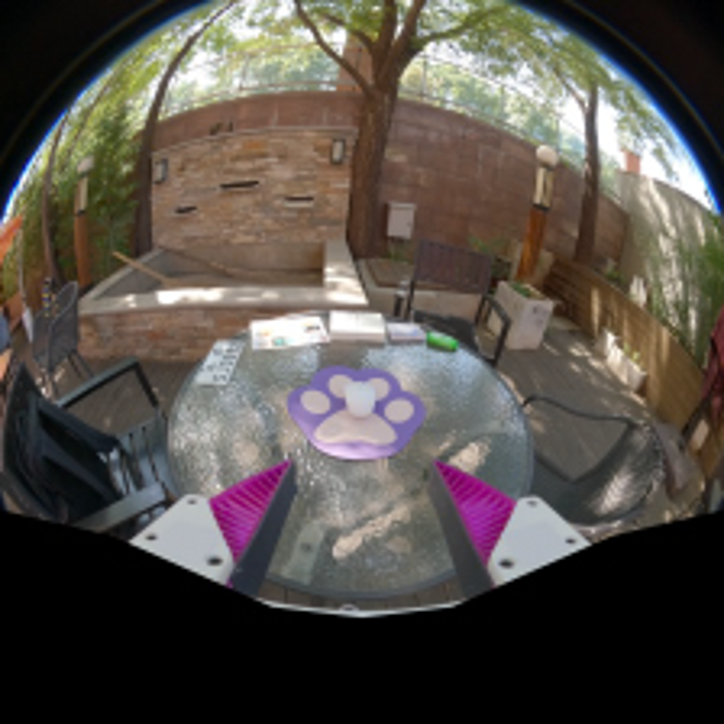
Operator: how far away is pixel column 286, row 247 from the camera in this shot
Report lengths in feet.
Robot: 10.2 ft
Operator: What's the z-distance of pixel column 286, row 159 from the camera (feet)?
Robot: 8.1 ft
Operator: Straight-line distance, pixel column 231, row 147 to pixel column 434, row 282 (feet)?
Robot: 9.3 ft
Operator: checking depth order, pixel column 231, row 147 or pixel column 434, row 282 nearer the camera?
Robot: pixel column 434, row 282
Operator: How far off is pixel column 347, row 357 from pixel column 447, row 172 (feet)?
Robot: 11.4 ft
